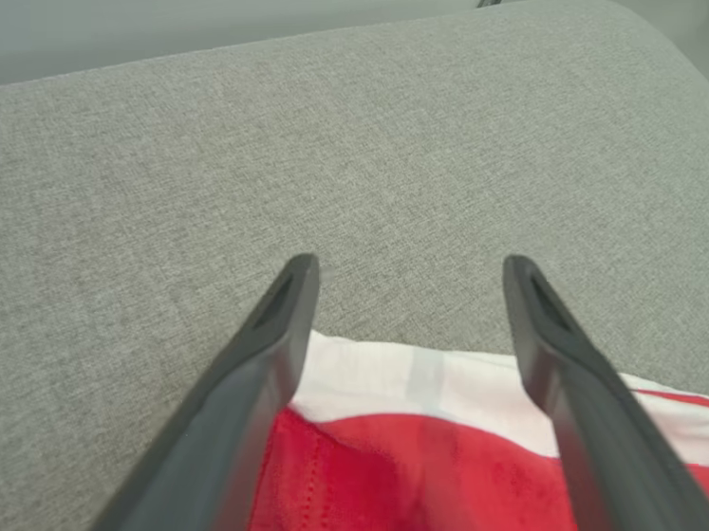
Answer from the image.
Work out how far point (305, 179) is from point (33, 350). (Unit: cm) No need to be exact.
10
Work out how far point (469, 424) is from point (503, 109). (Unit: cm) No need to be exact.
17
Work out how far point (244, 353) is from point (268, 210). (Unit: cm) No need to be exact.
10
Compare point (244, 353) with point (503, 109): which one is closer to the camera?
point (244, 353)
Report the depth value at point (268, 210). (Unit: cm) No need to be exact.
17
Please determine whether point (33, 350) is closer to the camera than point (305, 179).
yes
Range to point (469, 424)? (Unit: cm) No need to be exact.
16
